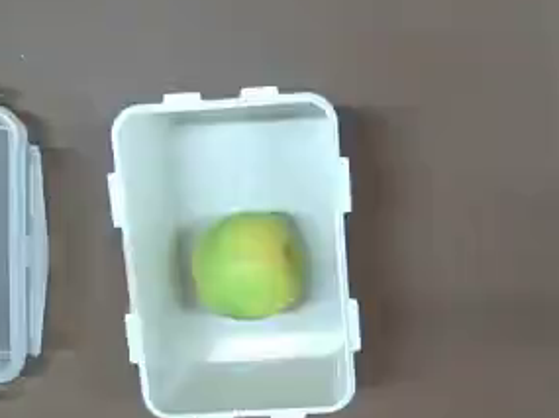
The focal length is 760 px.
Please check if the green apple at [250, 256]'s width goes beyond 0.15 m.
Nope.
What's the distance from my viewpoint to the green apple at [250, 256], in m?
0.559 m.
